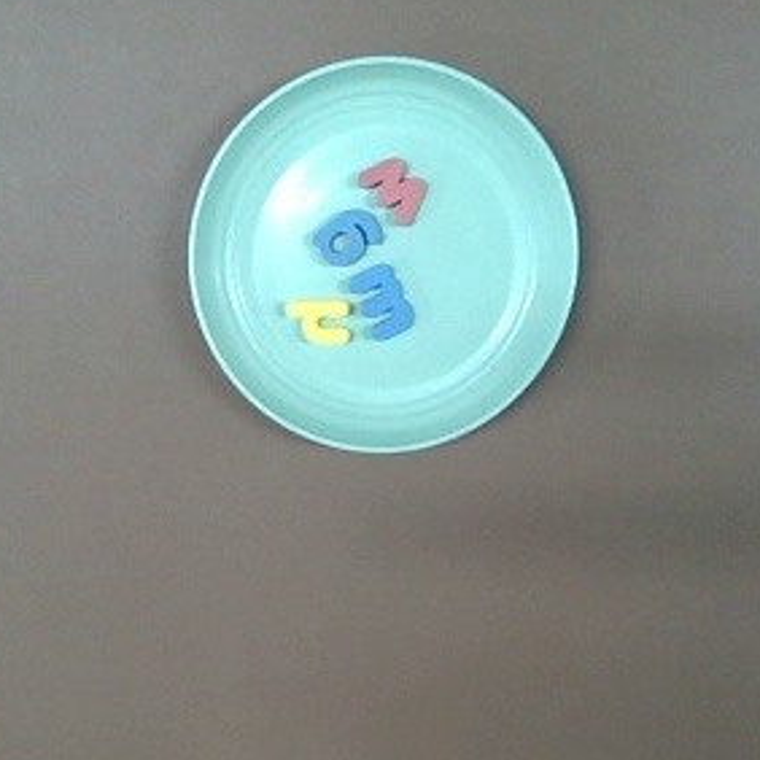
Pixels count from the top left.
[request] 0.08 m: is the blue plate wider than that? Answer in JSON.
[reply] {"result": true}
[request] distance camera the blue plate
I need it in meters. Answer in JSON.
[reply] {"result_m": 0.55}
